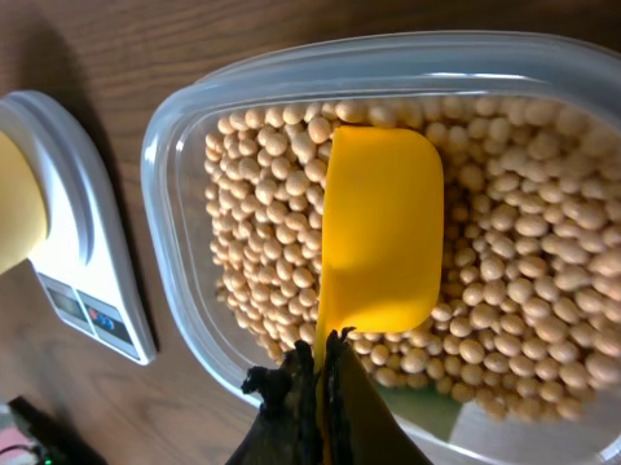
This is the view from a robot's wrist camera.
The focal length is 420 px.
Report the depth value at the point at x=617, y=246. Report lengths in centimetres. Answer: about 9.8 centimetres
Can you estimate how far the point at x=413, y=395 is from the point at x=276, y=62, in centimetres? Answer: about 11.1 centimetres
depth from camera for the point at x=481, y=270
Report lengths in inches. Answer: about 4.7 inches
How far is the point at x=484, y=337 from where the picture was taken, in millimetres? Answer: about 128 millimetres
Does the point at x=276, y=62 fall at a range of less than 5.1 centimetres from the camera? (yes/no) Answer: no
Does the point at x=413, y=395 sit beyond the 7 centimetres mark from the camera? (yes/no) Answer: yes
